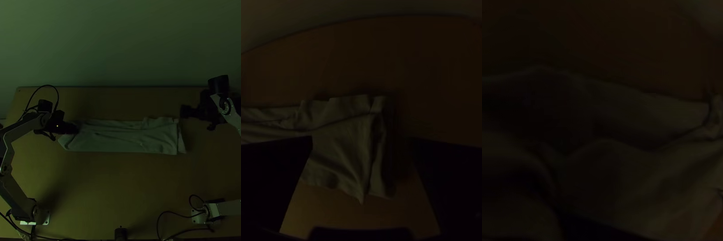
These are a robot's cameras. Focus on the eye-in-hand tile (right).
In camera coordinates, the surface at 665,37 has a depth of 0.308 m.
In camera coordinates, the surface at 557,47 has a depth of 0.152 m.
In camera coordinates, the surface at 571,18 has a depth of 0.172 m.
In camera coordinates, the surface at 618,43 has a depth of 0.211 m.
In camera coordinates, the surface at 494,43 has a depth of 0.117 m.
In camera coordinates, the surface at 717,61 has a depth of 0.593 m.
